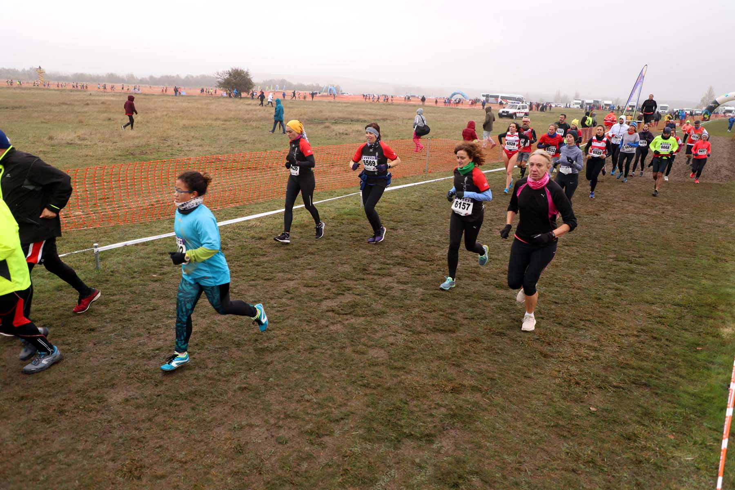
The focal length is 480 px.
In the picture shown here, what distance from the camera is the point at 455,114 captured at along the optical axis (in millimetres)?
54031

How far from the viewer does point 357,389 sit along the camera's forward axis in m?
4.36

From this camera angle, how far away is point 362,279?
7.00m

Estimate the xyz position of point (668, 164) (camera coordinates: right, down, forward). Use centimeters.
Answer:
(961, -257, 1517)

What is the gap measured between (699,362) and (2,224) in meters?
6.58

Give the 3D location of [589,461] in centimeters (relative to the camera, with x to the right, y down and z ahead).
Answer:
(166, 162, 356)

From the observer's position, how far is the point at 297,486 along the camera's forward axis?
3244mm

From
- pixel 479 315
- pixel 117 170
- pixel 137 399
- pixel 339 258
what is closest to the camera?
pixel 137 399

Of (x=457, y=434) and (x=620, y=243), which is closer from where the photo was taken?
(x=457, y=434)

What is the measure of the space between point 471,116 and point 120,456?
2027 inches

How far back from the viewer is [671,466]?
3.52 meters

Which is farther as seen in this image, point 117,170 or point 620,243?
point 117,170

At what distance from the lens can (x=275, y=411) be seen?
402 cm

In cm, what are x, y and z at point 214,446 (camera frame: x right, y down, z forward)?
(-116, 152, 359)

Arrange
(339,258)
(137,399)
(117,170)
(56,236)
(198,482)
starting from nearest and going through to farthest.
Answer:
(198,482) → (137,399) → (56,236) → (339,258) → (117,170)

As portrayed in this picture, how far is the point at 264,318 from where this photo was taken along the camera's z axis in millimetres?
5160

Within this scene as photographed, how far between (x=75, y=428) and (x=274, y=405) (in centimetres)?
153

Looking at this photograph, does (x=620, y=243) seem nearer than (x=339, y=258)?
No

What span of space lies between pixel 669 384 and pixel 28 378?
6011mm

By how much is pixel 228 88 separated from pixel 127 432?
7749 centimetres

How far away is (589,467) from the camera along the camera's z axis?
138 inches

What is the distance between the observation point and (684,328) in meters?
5.76

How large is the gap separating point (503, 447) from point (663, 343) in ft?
9.54
